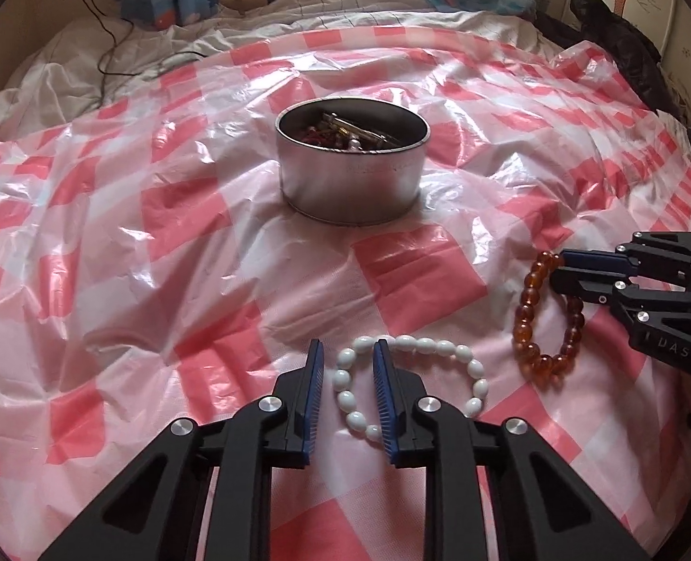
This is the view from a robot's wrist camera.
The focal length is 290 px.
The spot at pixel (220, 155) has a depth from the camera of 182 mm.
Of the pair the spot at pixel (462, 278) and the spot at pixel (453, 433), the one farther out is the spot at pixel (462, 278).
The spot at pixel (532, 88) is farther from the camera than the spot at pixel (178, 220) by 203 mm.
The spot at pixel (487, 315) has a depth from the camera of 140 mm.
Along the camera's viewing axis, the spot at pixel (321, 52) is 325 mm out.
The direct distance between the spot at pixel (178, 220) and the spot at pixel (532, 88) works out to 577 mm.
